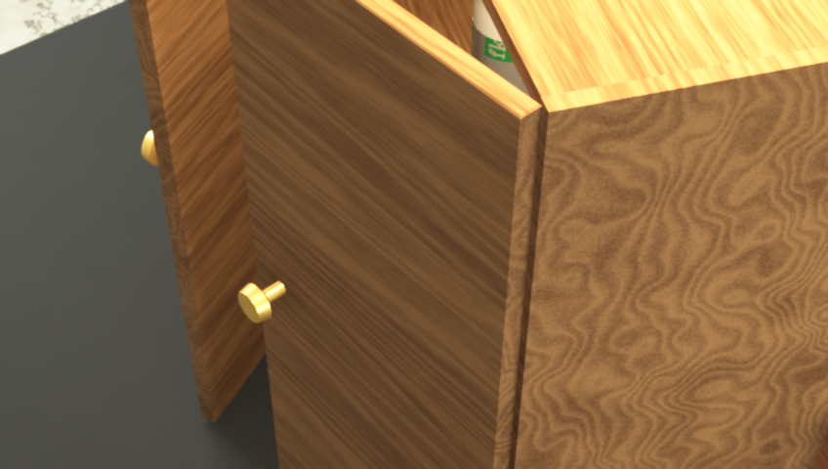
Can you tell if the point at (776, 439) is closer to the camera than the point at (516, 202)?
No
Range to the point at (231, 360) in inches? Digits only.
48
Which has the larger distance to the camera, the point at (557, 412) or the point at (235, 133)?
point at (235, 133)
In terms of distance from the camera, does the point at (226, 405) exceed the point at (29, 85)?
No
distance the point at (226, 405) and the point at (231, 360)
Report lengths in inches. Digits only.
2
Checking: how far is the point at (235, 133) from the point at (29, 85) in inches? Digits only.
22
